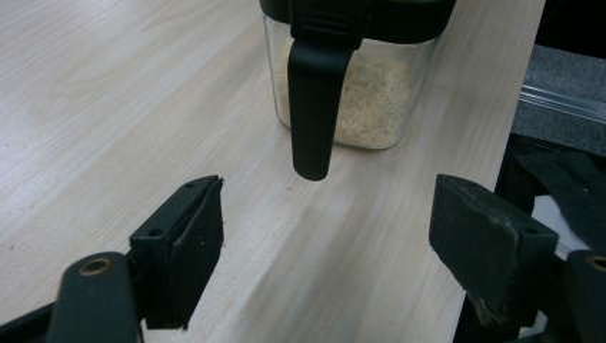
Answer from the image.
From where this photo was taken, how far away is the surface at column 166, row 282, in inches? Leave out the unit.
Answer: 2.6
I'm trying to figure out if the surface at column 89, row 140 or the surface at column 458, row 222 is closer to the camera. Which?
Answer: surface at column 458, row 222
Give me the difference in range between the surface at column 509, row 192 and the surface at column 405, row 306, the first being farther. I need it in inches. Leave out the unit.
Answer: 4.8
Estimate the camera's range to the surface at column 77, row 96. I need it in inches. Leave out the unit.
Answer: 7.7
